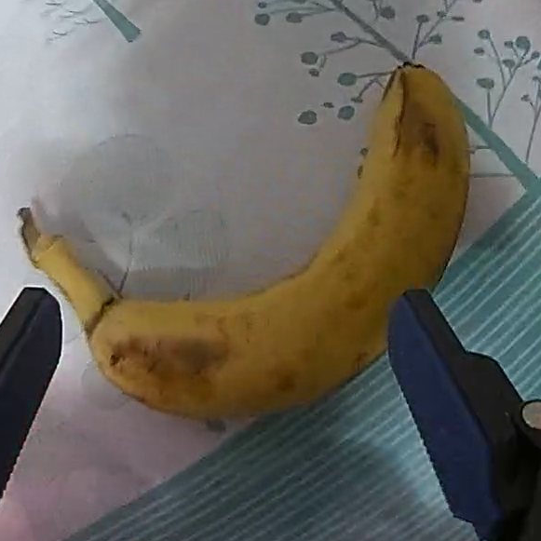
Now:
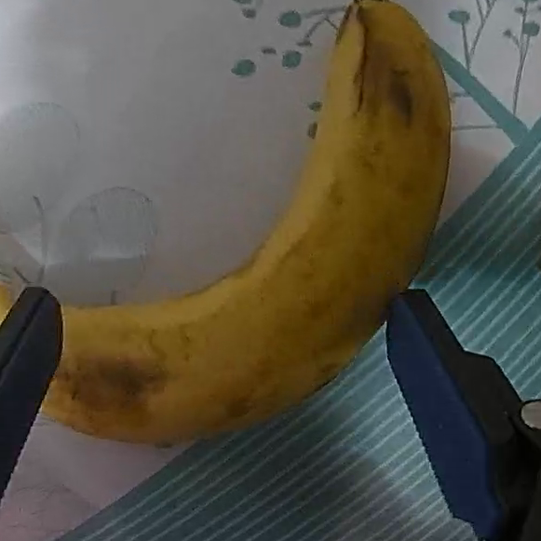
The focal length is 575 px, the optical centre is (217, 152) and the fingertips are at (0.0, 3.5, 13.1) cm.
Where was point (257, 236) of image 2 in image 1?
[311, 248]
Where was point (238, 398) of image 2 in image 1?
[289, 374]
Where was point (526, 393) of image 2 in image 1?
[529, 395]
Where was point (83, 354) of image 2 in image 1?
[161, 336]
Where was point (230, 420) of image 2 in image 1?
[281, 394]
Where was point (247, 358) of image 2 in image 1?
[297, 343]
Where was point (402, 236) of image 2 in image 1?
[427, 251]
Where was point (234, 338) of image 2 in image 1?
[287, 325]
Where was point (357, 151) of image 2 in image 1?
[392, 183]
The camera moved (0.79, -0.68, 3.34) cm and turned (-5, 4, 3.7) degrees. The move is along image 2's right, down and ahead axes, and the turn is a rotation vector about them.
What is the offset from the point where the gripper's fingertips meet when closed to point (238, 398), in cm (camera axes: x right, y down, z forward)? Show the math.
Same point in image 1: (289, 374)
Lens distortion: noticeable, but triangulation still works here
Without the rotation = (289, 374) rotated by (5, -4, -3.7) degrees = (259, 313)
Parallax in y = 313 − 398 = -85 px
Pixels from centre = 313 − 152 = 161 px
Depth = (focal length × move down − pixels from centre × move ahead) ÷ parallax = (575 × (-0.68) − 161 × 3.34) ÷ (-85) = (-391 − 537.74) ÷ (-85) = -928.74 ÷ (-85) = 10.9 cm
Right of the camera ≈ 0.4 cm
Down from the camera ≈ 5.0 cm
Offset = (right, down, depth) − fingertips = (0.4, 5.0, 10.9) − (0.0, 3.5, 13.1) = (0.4, 1.5, -2.2) cm
Would closing now pinch that exact spot? yes
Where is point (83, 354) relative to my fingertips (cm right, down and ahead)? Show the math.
Same point in image 1: (161, 336)
Lens distortion: noticeable, but triangulation still works here
Without the rotation = (161, 336) rotated by (5, -4, -3.7) degrees = (132, 288)
Parallax in y = 288 − 354 = -66 px
Pixels from centre = 288 − 152 = 136 px
Depth = (focal length × move down − pixels from centre × move ahead) ÷ parallax = (575 × (-0.68) − 136 × 3.34) ÷ (-66) = (-391 − 454.24) ÷ (-66) = -845.24 ÷ (-66) = 12.8 cm
Right of the camera ≈ -3.2 cm
Down from the camera ≈ 4.8 cm
Offset = (right, down, depth) − fingertips = (-3.2, 4.8, 12.8) − (0.0, 3.5, 13.1) = (-3.2, 1.3, -0.3) cm
Would closing now pinch that exact spot? maybe
